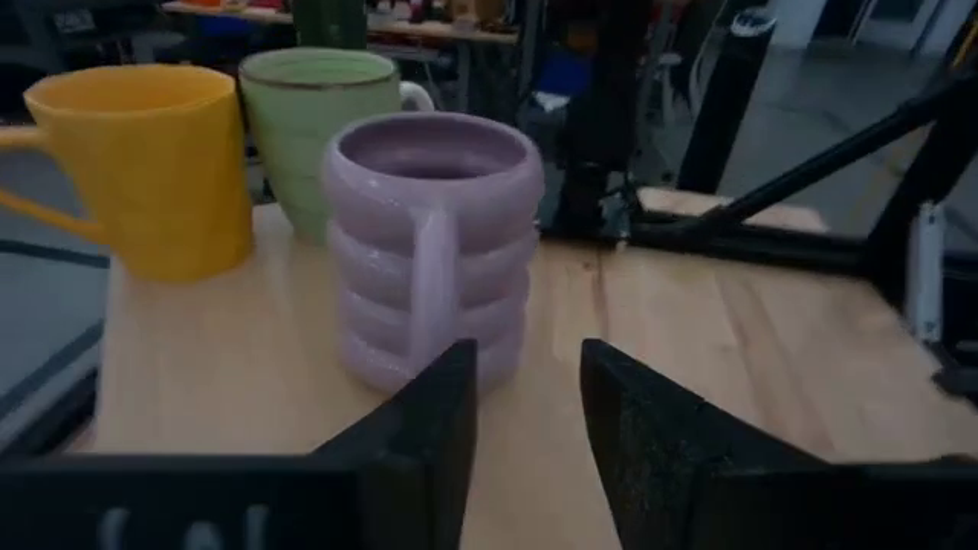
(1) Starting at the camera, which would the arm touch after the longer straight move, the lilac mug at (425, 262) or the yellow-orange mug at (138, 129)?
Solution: The yellow-orange mug
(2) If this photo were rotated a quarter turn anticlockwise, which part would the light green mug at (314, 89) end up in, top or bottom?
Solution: Bottom
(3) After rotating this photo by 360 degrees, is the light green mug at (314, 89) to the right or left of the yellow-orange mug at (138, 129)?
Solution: Right
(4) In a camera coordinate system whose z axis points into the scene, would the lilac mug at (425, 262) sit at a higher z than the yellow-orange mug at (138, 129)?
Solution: No
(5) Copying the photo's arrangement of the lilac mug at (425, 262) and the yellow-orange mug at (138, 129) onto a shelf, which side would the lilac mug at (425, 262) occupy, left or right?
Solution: Right
